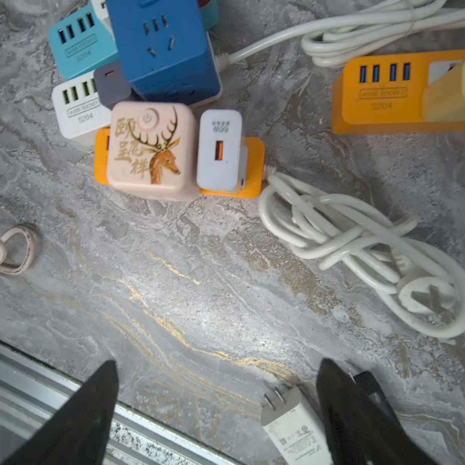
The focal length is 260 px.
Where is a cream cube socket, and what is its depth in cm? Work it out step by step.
Location: (152, 146)
Endpoints: (108, 148), (196, 153)
Span in the image = sqrt((196 - 108)**2 + (153 - 148)**2) = 88 px
Actual span ~ 5.9 cm
Distance = focal length * actual span / span in the image = 260 * 5.9 / 88 = 17.4 cm
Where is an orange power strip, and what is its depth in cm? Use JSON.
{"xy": [382, 83], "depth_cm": 20.6}
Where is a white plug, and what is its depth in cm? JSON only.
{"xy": [222, 150], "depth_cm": 17.6}
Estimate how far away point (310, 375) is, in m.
0.258
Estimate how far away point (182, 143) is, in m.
0.173
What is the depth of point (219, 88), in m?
0.217
